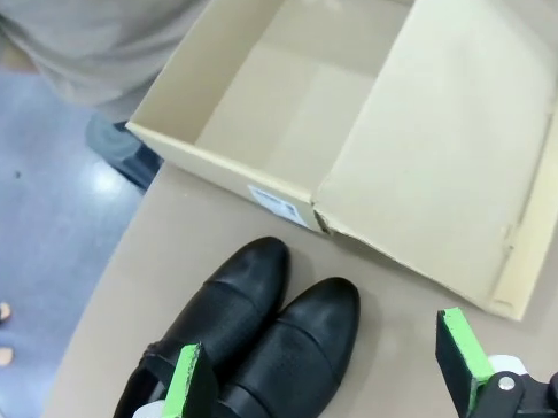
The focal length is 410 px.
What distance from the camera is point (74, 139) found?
5.881 ft

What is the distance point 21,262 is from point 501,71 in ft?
6.477

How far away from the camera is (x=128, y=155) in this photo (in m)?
1.139

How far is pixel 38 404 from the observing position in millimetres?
1439

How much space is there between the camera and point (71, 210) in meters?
1.667

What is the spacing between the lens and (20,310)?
1.602 m

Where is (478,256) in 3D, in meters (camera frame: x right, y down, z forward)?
(0.194, 0.043, 0.369)

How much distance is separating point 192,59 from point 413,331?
1.227 feet

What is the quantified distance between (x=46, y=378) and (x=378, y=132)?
174.2 cm

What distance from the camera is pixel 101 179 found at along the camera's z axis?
5.475 feet

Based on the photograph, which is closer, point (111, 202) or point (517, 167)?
point (517, 167)

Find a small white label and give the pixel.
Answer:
(278, 204)

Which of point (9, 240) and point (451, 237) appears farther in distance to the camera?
point (9, 240)

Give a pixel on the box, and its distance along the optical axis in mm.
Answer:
[223, 168], 372 mm

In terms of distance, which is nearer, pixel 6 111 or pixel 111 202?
pixel 111 202

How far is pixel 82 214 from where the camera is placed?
1645 mm

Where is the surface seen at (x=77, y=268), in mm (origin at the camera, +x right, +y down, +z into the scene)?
(-838, 233, 1572)

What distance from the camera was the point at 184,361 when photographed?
0.113 m

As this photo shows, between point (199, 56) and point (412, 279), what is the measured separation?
33.6cm

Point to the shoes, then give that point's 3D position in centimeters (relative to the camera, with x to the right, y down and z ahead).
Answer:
(268, 350), at (-1.0, 13.0, 36.5)
